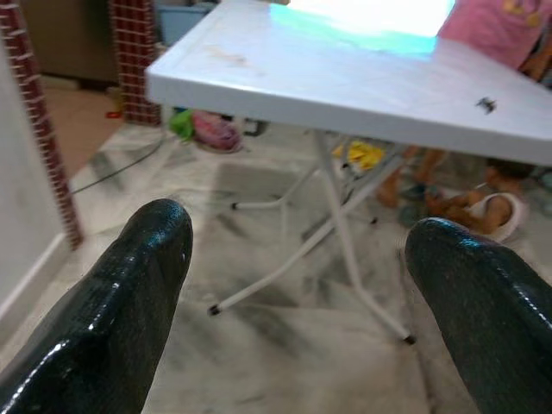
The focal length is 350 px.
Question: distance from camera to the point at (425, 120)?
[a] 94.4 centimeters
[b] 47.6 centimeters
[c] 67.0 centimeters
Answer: [b]

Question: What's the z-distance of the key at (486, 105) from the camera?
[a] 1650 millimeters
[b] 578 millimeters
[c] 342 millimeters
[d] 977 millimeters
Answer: [b]

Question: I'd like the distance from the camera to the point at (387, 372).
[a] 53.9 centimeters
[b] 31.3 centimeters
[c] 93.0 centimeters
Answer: [c]

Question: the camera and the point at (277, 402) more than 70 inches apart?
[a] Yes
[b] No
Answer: [b]

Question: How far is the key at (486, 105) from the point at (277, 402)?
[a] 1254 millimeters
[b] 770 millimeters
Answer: [b]

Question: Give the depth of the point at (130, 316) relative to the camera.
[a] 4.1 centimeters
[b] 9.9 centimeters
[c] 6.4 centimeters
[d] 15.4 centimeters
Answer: [c]

